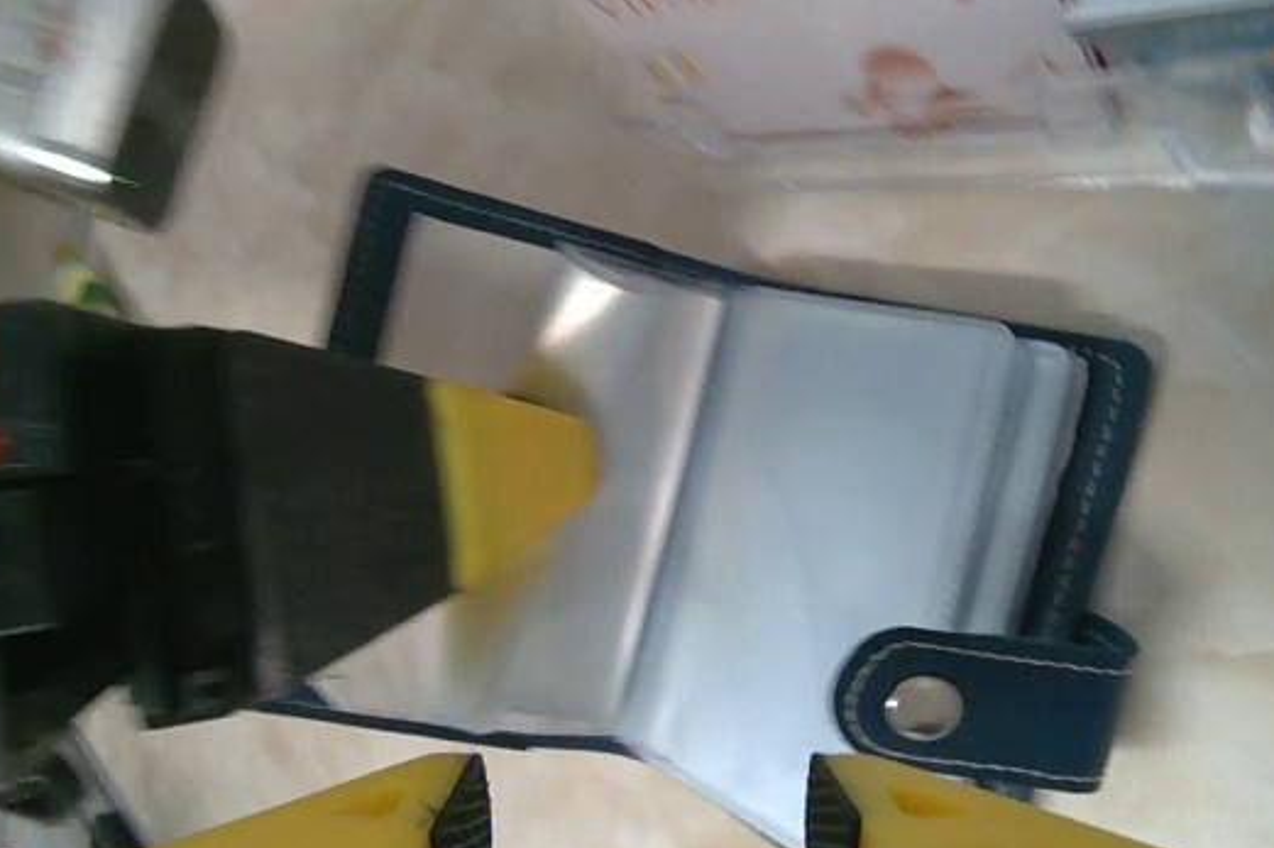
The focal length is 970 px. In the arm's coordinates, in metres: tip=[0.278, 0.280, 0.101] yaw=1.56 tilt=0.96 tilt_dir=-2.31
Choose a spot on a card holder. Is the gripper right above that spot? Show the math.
Card holder: pixel (1038, 690)
Spot straight below the gripper: (966, 724)
Error right in the picture: about 0.007 m
Error up in the picture: about 0.004 m
Picture right, in the arm's axes = (cos(yaw), sin(yaw)) = (cos(1.56), sin(1.56)) = (0.011, 1.000)
Picture up, in the arm's axes = (-sin(yaw), cos(yaw)) = (-1.000, 0.011)
Move = error right * picture right + error up * picture up = 0.007 * (0.011, 1.000) + 0.004 * (-1.000, 0.011) = (-0.004, 0.007) m
New position = tip + move = (0.278, 0.280) + (-0.004, 0.007) = (0.274, 0.287) m
Distance to move = sqrt((-0.004)^2 + 0.007^2) = 0.008 m
Lined up (within 0.02 m)? 0.008 < 0.02, so yes
